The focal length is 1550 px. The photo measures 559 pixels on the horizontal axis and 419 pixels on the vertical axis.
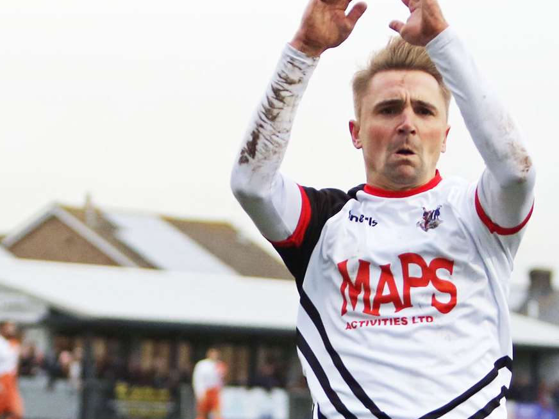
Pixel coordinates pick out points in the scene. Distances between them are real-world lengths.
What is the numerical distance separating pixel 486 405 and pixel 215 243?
73102 mm

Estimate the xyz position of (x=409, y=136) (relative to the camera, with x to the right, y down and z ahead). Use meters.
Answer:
(0.37, -0.21, 4.41)

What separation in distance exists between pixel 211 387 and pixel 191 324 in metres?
12.5

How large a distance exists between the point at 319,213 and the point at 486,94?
2.18 feet

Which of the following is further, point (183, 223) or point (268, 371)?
point (183, 223)

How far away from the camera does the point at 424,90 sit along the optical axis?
4.44 meters

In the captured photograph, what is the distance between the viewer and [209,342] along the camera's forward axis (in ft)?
162

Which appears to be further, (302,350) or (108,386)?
(108,386)

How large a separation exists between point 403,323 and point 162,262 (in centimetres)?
6670

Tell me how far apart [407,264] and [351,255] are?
0.57 ft

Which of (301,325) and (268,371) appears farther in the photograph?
(268,371)

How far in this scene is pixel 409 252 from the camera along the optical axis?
437 centimetres

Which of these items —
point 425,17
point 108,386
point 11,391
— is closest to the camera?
point 425,17

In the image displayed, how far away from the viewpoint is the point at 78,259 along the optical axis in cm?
7114

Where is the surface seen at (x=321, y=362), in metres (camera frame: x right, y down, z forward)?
(0.12, 0.44, 4.39)

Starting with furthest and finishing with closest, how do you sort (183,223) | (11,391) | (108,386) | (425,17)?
(183,223) > (108,386) > (11,391) > (425,17)

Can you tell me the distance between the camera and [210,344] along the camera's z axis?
162 feet

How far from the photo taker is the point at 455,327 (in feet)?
14.1

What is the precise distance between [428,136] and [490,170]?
0.26 meters

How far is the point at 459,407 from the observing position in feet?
13.9

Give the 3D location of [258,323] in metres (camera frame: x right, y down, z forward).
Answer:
(-0.66, 3.51, 47.66)

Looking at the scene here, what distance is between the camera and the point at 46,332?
45175mm

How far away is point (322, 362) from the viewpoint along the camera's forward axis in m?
4.39
